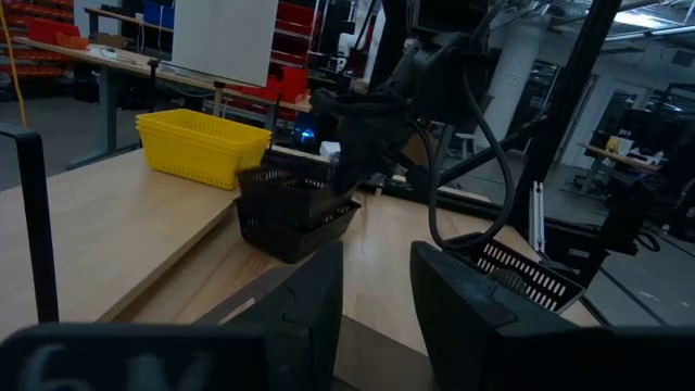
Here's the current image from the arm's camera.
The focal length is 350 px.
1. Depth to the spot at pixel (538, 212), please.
around 28.4 in
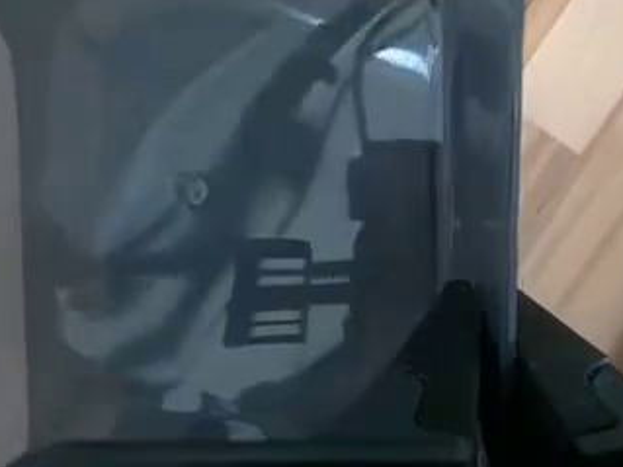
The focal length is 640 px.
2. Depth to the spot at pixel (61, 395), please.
around 9.8 in
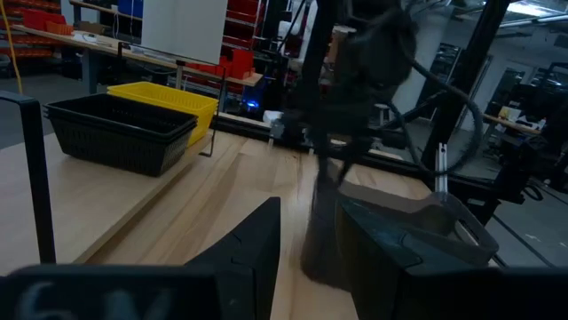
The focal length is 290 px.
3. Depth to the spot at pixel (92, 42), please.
around 90.0 in
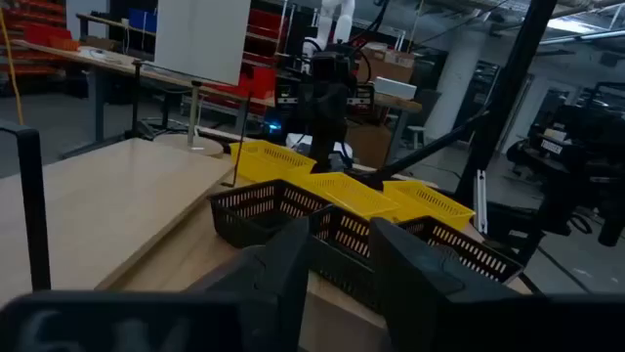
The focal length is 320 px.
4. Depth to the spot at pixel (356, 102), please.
around 23.4 in
